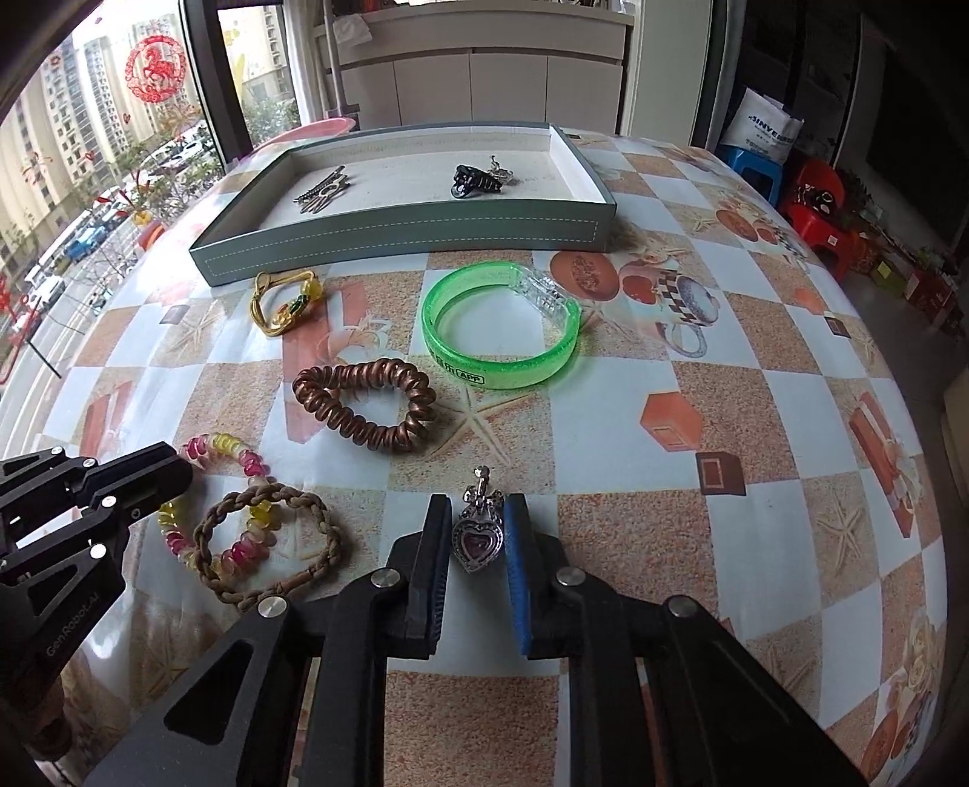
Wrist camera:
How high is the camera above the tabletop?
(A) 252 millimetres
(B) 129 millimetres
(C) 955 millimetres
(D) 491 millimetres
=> (B)
